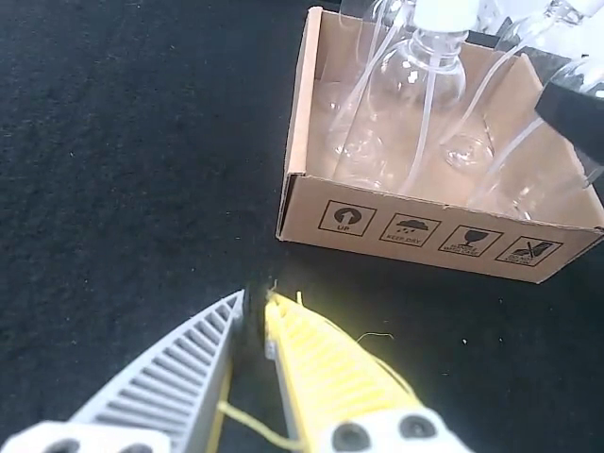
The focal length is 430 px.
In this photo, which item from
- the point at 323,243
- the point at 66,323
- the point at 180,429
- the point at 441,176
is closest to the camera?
the point at 180,429

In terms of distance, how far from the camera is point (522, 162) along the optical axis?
26.6 cm

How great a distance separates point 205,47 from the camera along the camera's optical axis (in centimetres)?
31.1

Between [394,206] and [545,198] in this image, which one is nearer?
[394,206]

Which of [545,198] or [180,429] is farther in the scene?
[545,198]

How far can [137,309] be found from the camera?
0.196 m

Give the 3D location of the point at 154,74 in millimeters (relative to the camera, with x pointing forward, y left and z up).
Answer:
(286, 92, 98)

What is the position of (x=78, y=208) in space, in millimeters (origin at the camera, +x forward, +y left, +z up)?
(220, 109, 7)

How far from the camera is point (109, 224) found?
218 mm

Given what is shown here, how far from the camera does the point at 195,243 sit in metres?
0.220

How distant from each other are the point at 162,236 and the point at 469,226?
0.495ft

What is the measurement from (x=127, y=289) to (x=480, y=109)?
0.268 metres

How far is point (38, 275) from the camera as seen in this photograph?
197 millimetres

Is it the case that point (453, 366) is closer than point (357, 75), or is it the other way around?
point (453, 366)

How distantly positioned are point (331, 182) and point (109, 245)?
0.114m

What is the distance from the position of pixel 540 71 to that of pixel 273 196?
0.166m

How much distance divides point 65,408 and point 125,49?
0.756 ft

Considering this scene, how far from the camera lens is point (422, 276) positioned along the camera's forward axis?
232 millimetres

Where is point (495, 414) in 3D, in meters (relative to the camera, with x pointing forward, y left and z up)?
(0.196, -0.093, -0.088)

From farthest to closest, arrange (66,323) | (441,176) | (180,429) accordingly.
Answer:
1. (441,176)
2. (66,323)
3. (180,429)

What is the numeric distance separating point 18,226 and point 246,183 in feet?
0.381

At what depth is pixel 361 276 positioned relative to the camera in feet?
0.739

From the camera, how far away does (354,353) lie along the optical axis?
0.342 feet
